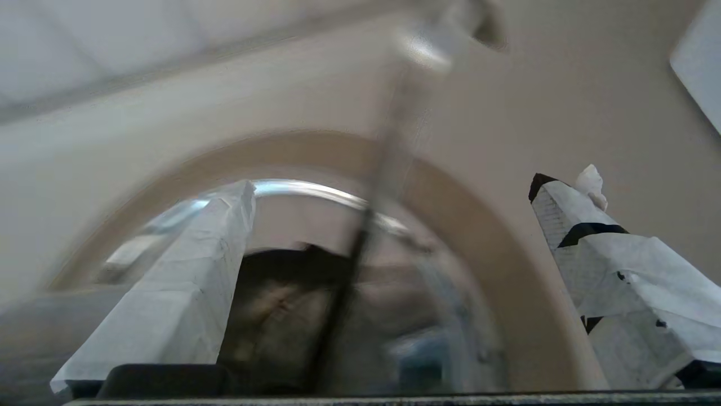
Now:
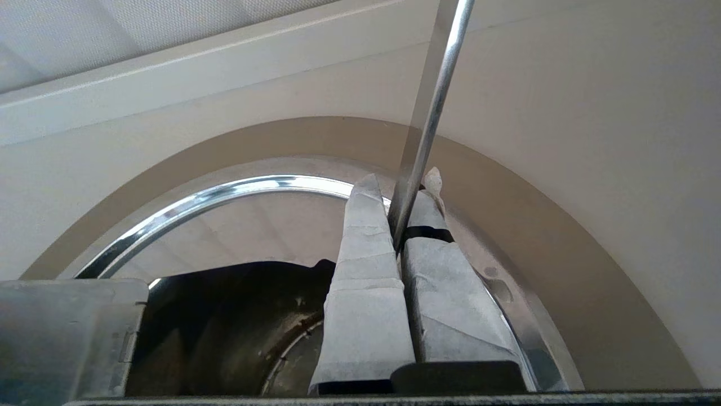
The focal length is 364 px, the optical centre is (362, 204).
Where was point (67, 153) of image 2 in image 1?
[66, 179]
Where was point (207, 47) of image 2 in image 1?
[187, 80]
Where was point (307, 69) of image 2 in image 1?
[273, 92]
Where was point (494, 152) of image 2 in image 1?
[424, 152]
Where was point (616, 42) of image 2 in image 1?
[506, 61]
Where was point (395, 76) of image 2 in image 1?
[346, 95]
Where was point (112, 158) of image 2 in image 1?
[113, 181]
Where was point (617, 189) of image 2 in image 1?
[507, 173]
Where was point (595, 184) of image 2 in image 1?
[493, 171]
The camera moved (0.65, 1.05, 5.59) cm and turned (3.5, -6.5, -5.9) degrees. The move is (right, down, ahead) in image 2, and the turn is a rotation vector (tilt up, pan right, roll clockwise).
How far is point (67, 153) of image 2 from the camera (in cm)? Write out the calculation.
Match in image 1: (66, 179)
Lens distortion: small
Without the rotation = (66, 179) rotated by (-3.5, 6.5, 5.9) degrees = (133, 177)
Shift in x = 133 - 67 = 66 px
Pixels from centre = 133 - 362 = -229 px
Depth = (focal length * move right - pixels from centre * move ahead) / shift = (364 * 0.65 - (-229) * 5.59) / 66 = (236.6 - (-1280.11)) / 66 = 1516.71 / 66 = 23.0 cm
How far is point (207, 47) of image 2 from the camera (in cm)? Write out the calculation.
Match in image 1: (187, 80)
Lens distortion: small
Without the rotation = (187, 80) rotated by (-3.5, 6.5, 5.9) degrees = (250, 95)
Shift in y = 95 - 47 = 48 px
Pixels from centre = 95 - 204 = -109 px
Depth = (focal length * move down - pixels from centre * move ahead) / shift = (364 * 1.05 - (-109) * 5.59) / 48 = (382.2 - (-609.31)) / 48 = 991.51 / 48 = 20.7 cm
